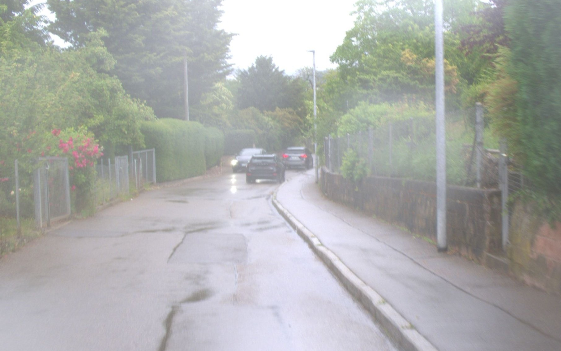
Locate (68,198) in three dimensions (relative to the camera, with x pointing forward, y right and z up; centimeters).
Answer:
(2198, -441, -48)

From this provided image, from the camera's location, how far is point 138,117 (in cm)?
3862

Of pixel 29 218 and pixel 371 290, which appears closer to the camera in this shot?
pixel 371 290

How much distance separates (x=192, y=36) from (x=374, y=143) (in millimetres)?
39888

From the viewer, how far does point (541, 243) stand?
1080 centimetres

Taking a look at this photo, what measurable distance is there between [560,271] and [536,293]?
33cm

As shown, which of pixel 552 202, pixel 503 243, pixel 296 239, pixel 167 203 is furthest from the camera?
pixel 167 203

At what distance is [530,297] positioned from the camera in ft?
32.5

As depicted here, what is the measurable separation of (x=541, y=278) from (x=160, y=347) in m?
4.24

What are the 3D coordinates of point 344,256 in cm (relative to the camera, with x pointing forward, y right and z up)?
(1455, 88, -111)

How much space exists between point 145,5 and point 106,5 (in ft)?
7.27

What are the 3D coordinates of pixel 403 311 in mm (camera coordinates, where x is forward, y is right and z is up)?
(9342, 1084, -1186)

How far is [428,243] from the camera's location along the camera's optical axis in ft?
51.4

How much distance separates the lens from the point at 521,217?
11.7 m

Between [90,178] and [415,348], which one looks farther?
[90,178]

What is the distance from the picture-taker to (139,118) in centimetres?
3870

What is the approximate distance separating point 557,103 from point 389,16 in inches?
2397

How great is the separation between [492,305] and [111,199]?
20401 mm

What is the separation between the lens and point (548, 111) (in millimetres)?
9387

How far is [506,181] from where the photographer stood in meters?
13.5

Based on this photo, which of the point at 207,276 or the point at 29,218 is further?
the point at 29,218

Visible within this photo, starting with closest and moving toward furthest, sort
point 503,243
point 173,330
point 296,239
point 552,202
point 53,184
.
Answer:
point 173,330 < point 552,202 < point 503,243 < point 296,239 < point 53,184

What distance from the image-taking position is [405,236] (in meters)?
17.1
